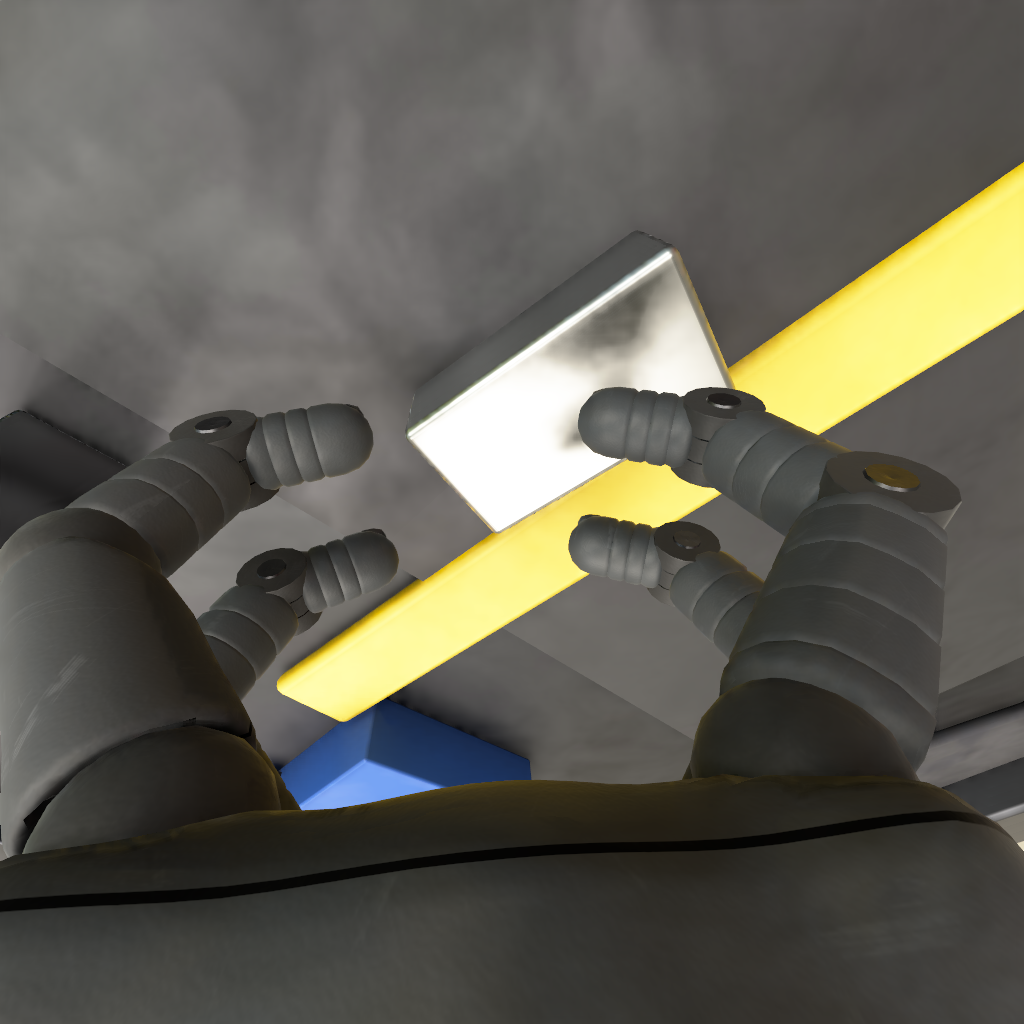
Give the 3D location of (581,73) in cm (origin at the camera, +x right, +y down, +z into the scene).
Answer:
(1.8, -11.2, 12.3)

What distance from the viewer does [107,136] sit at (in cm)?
12.4

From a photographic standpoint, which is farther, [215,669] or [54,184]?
[54,184]

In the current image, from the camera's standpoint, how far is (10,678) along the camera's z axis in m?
0.05

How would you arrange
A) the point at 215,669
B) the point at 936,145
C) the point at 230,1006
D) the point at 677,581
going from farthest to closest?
the point at 936,145 → the point at 677,581 → the point at 215,669 → the point at 230,1006

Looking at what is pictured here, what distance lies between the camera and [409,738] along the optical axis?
11.03 inches

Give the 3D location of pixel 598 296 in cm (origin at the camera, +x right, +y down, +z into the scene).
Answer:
(2.3, -5.6, 12.6)

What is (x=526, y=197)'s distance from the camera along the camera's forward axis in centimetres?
13.8

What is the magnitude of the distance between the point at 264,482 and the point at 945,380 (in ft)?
0.76

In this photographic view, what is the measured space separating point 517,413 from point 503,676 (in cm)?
18.9

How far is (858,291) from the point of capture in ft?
0.51

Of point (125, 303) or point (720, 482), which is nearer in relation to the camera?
point (720, 482)

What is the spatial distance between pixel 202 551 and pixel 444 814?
0.730 ft

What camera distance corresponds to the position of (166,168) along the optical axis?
0.421 ft

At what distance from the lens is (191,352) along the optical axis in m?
0.16

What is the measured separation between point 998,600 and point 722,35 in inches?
11.92

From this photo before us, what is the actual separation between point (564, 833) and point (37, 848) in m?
0.04

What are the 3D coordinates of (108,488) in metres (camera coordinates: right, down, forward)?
(-0.064, -0.004, 0.077)

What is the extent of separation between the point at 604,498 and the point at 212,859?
0.18 meters

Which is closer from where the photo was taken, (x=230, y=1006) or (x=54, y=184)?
(x=230, y=1006)

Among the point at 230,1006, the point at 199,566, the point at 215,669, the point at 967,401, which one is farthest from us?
the point at 199,566

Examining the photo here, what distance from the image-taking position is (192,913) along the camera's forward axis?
0.03 m

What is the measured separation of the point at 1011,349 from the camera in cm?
17.5
